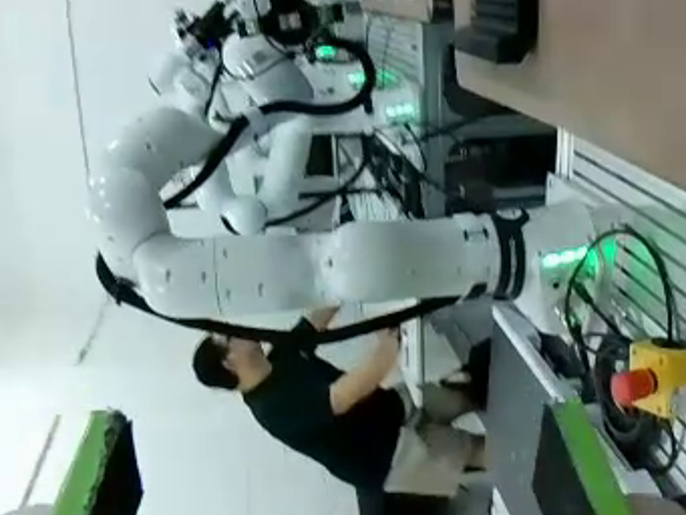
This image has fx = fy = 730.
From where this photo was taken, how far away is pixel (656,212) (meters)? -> It's 0.842 meters away.
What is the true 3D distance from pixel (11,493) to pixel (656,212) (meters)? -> My estimate is 3.633 meters.
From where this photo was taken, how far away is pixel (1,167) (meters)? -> Roughly 4.832 meters.
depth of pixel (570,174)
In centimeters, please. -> I'd estimate 108.5 centimeters.
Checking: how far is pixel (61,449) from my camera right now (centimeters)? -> Roughly 383.5 centimeters.
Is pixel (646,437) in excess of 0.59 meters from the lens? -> yes
